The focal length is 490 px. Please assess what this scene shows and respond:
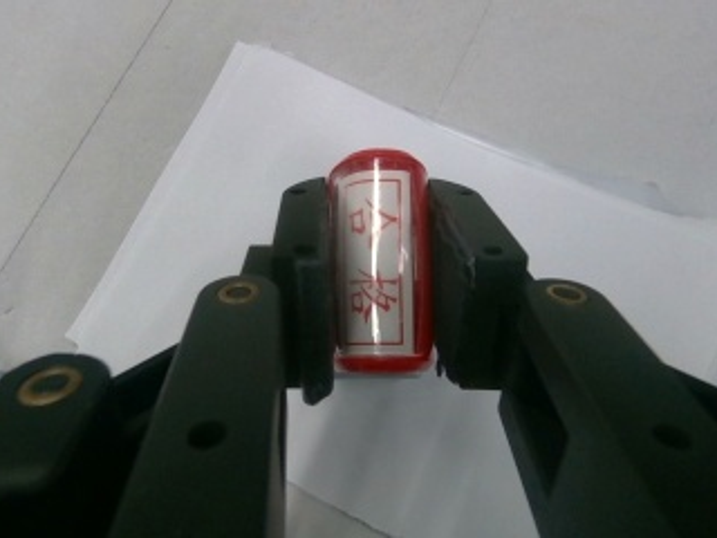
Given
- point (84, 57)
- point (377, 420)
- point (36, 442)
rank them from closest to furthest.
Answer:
point (36, 442) < point (377, 420) < point (84, 57)

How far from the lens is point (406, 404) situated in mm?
125

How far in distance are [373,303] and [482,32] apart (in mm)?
99

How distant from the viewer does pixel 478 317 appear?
86 millimetres

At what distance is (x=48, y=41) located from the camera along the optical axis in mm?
148

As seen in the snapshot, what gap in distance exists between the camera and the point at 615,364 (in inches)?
2.59

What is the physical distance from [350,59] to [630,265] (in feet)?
0.325

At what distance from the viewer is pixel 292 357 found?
3.53 inches

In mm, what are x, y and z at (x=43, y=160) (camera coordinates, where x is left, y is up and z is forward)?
(94, 32, 141)

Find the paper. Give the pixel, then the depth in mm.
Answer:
[639, 267], 132 mm

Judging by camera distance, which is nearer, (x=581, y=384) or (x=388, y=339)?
(x=581, y=384)

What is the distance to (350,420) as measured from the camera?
4.92 inches

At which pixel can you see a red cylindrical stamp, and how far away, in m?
[379,270], 0.103 m

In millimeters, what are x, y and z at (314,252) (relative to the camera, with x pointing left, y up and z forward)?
(8, 3, 87)

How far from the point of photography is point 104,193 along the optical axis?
13.9cm

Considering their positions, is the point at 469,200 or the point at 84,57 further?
the point at 84,57

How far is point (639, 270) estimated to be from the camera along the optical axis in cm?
13.2

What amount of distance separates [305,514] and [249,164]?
0.095 metres

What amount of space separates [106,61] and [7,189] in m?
0.048
